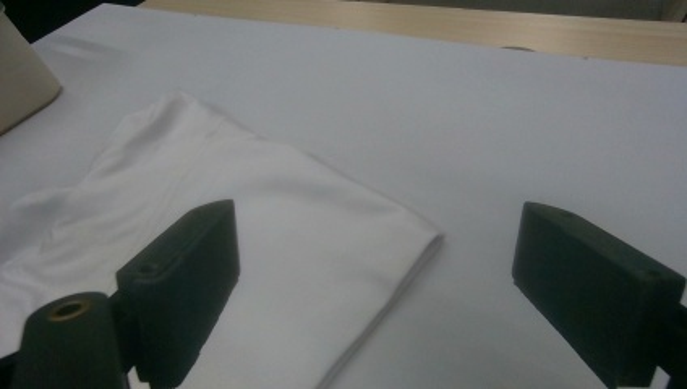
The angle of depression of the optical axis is 50°.
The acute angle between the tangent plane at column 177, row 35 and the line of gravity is 90°.
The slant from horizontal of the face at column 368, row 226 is 0°.
